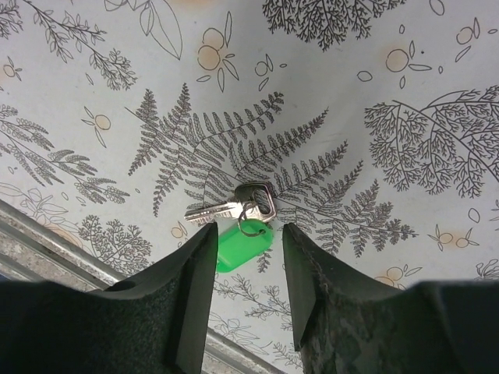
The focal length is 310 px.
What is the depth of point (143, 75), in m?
0.145
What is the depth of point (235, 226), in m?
0.174
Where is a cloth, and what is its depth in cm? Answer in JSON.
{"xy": [143, 107], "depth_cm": 15.2}
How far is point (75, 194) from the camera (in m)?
0.182
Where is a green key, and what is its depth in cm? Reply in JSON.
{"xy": [238, 247], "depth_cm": 17.7}
